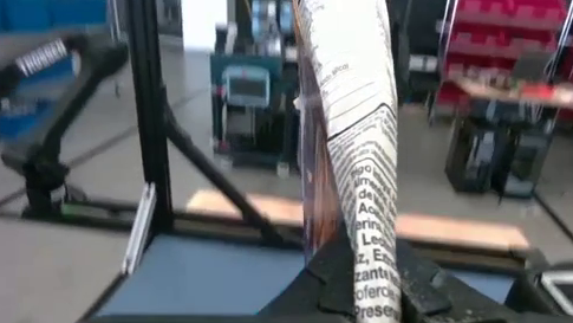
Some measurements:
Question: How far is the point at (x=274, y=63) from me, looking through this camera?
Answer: 8.8ft

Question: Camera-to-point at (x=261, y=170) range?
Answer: 9.8ft

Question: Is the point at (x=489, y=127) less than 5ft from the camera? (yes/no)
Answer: no

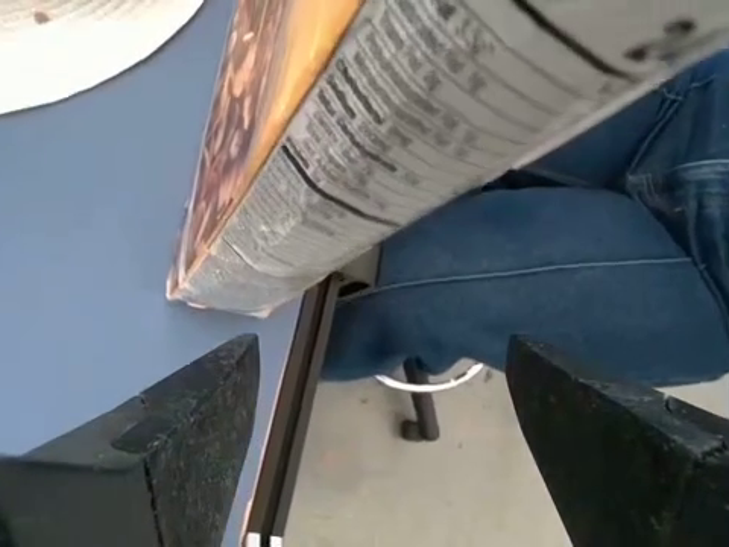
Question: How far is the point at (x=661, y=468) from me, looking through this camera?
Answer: 0.2ft

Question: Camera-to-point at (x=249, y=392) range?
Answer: 0.3ft

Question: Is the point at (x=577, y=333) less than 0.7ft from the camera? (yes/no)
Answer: no

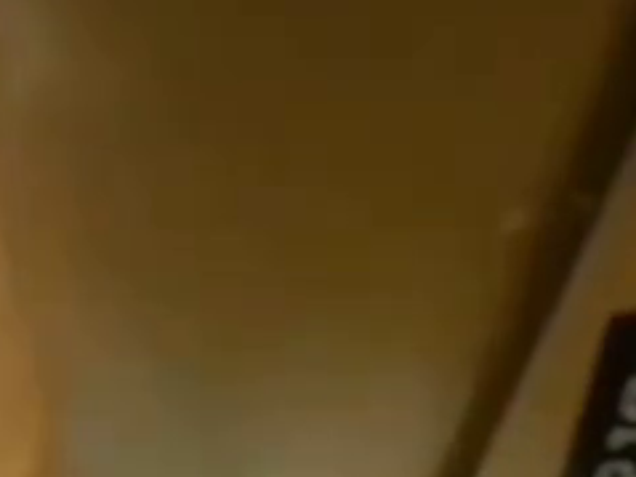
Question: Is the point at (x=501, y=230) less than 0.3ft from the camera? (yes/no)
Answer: yes

